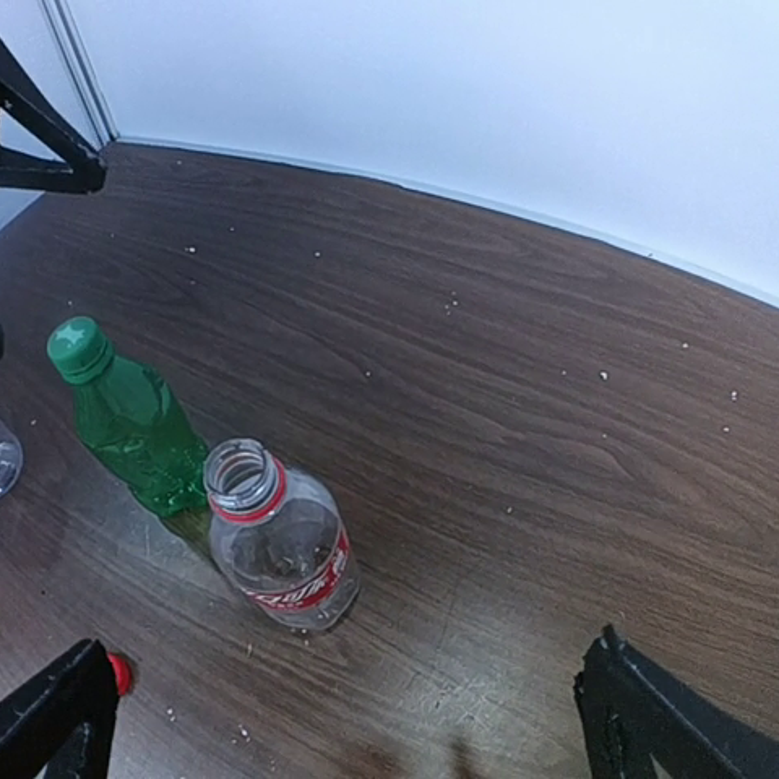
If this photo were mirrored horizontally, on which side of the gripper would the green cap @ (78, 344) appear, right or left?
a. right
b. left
a.
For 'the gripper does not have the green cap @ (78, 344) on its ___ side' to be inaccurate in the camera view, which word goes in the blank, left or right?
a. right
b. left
b.
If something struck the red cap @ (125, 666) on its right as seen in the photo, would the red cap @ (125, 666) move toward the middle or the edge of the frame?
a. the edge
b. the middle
a.
